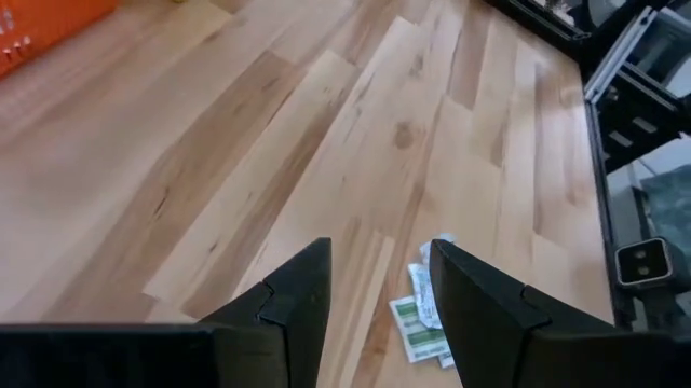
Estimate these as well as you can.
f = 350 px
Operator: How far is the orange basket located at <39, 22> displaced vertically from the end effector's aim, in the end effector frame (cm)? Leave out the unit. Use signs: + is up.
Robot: +8.5
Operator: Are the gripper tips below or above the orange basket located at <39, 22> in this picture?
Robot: below
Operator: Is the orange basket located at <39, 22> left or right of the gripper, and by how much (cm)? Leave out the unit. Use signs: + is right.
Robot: -20.6
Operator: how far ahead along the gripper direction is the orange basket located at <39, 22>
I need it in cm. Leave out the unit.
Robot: 14.7
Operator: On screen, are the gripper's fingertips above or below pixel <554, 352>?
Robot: above
